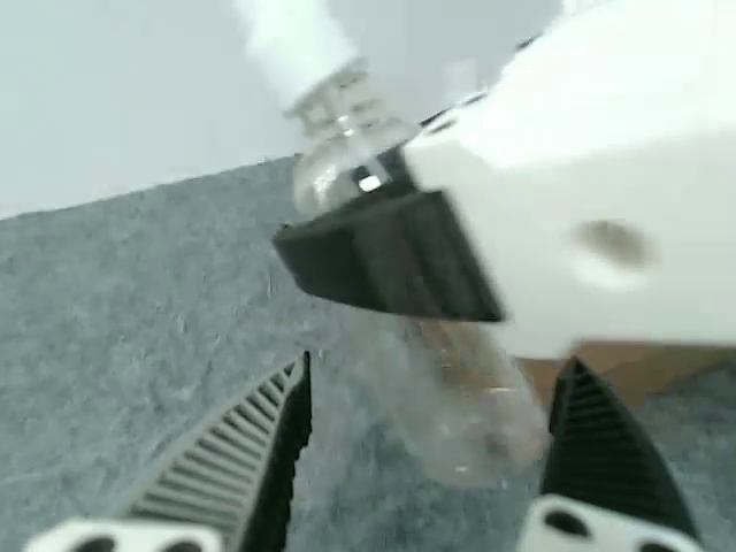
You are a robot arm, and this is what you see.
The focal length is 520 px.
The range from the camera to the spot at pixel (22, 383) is 27.7 centimetres.
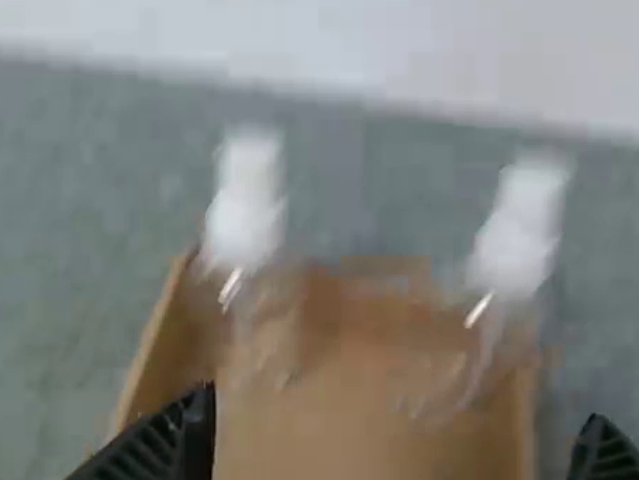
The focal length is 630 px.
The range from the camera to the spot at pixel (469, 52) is 48.4 centimetres.
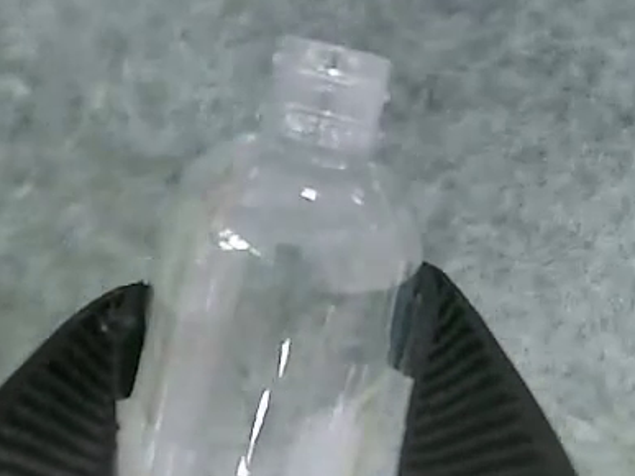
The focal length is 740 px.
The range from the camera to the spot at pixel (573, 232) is 17.8 centimetres.
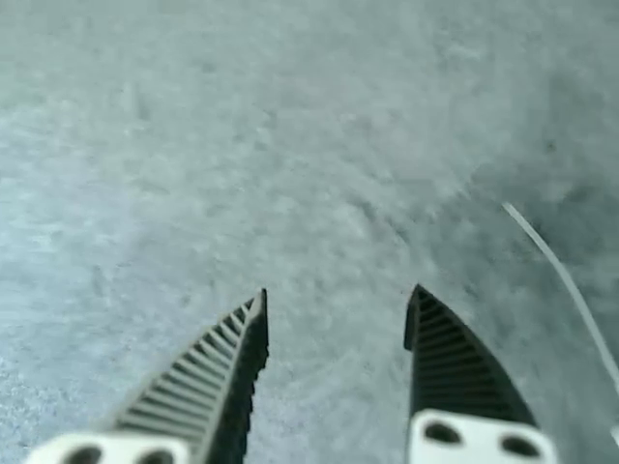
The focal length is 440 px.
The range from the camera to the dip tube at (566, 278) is 21.2 centimetres.
